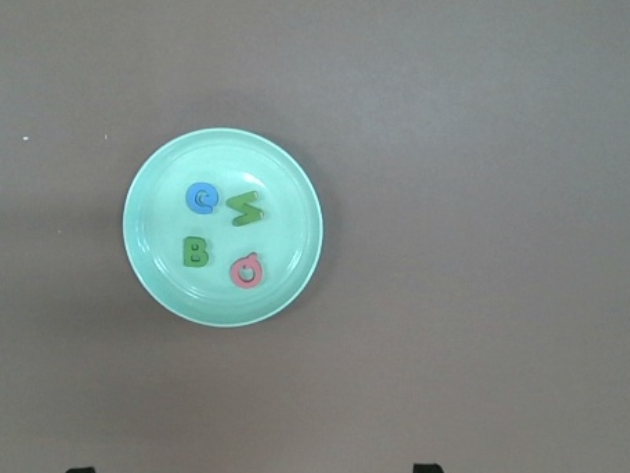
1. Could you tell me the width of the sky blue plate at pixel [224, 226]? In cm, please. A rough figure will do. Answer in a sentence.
The sky blue plate at pixel [224, 226] measures 20 centimeters across.
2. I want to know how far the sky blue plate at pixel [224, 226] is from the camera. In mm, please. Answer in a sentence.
The sky blue plate at pixel [224, 226] appears at a camera distance of 548 millimeters.
